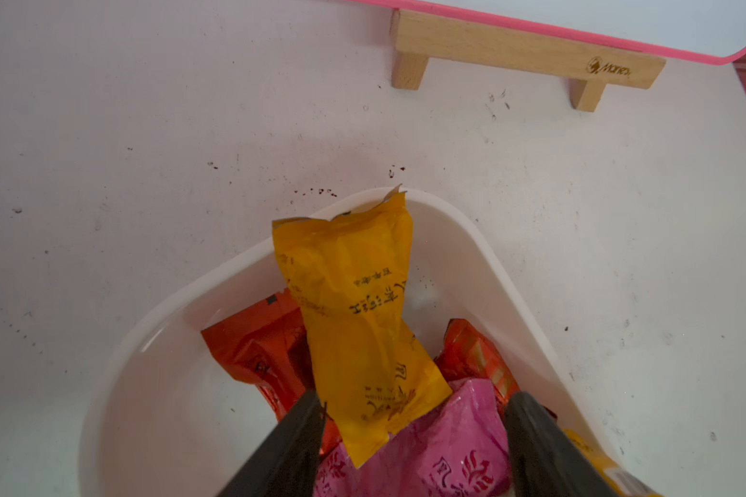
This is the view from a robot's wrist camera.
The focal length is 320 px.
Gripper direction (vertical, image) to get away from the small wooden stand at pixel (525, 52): down.
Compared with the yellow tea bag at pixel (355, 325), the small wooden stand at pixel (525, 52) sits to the right in the photo.
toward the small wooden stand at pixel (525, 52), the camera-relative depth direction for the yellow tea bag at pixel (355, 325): farther
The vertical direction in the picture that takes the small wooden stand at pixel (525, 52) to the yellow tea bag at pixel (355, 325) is down.
